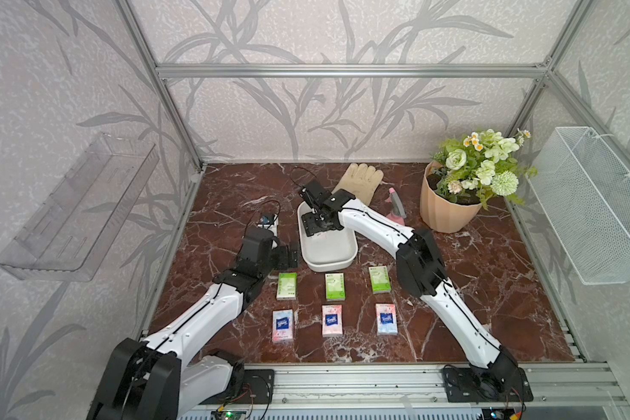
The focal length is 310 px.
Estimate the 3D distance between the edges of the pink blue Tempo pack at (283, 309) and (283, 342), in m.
0.08
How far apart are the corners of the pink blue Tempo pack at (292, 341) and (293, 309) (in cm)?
7.5
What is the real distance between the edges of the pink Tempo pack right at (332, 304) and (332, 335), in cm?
7.6
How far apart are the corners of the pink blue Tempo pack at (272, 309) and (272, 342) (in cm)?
7.9
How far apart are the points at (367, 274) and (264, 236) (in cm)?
37.9
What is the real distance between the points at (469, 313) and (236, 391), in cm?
51.9
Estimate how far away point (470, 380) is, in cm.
75.1
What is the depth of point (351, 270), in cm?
94.5
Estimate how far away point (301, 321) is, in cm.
84.9
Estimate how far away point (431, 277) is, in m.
0.65
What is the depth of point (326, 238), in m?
1.01
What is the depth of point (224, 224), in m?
1.05
